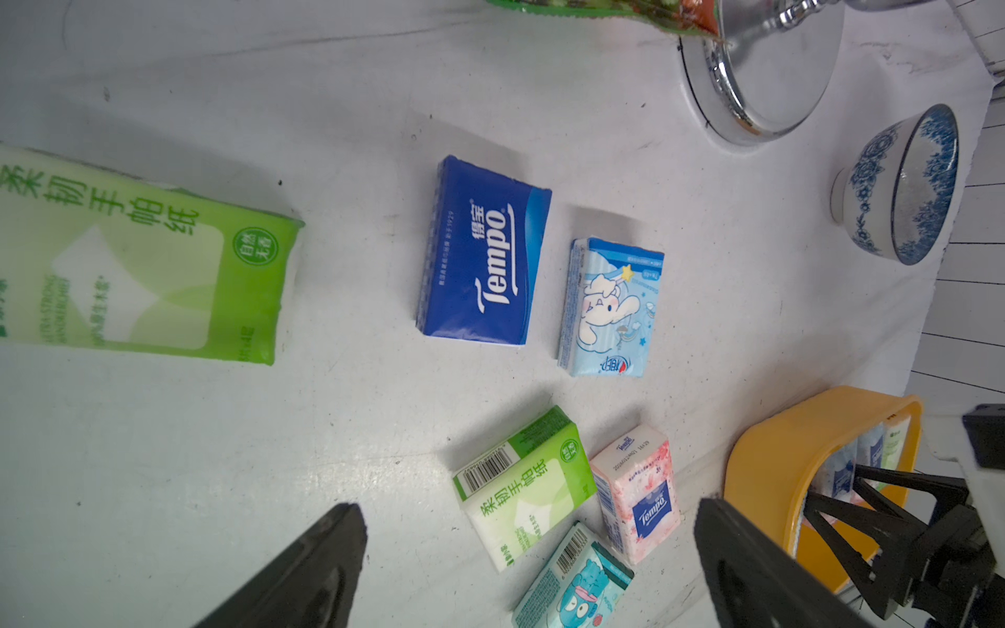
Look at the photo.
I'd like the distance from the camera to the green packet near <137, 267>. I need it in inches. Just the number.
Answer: 4.3
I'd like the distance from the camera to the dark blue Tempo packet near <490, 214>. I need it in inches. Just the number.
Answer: 6.1
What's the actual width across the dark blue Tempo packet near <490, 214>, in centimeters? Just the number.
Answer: 5.2
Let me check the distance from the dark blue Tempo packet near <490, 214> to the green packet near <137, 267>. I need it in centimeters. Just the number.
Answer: 11.8
